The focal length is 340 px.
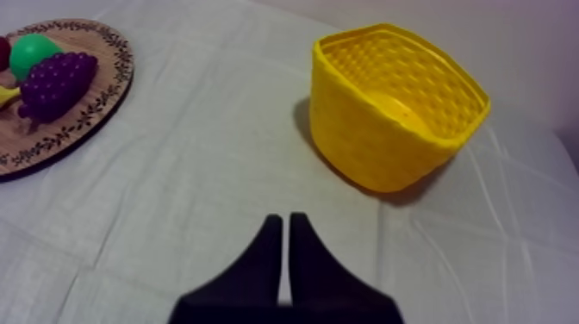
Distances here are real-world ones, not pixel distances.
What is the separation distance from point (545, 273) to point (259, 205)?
384 mm

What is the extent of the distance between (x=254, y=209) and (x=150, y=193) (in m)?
0.095

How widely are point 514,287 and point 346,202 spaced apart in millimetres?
233

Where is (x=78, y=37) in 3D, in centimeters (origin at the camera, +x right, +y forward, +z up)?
(-31.1, 37.4, 17.7)

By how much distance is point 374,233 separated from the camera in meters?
0.315

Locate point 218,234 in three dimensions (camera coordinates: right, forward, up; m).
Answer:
(-0.067, 0.270, -0.060)

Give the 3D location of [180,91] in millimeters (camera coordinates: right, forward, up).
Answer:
(-137, 366, 83)

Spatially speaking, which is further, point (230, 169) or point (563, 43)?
point (563, 43)

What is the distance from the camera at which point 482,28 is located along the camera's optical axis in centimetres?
52.4

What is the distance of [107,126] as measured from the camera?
30.5cm

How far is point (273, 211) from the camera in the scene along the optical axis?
300 millimetres

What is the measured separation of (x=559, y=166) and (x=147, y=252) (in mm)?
710

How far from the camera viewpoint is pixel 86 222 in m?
0.237

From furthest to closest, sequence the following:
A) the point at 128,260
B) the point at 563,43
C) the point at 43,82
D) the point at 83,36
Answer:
the point at 563,43 > the point at 83,36 > the point at 43,82 > the point at 128,260

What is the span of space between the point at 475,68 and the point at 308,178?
465 millimetres

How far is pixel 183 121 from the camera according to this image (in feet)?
1.110

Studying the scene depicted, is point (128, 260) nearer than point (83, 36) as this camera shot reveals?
Yes

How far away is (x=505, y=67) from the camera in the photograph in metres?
0.563

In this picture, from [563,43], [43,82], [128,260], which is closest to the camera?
[128,260]

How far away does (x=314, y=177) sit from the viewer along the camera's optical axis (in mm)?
340

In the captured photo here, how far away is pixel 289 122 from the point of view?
38.1 centimetres

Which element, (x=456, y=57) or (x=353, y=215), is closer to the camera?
(x=353, y=215)

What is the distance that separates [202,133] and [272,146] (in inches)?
2.96
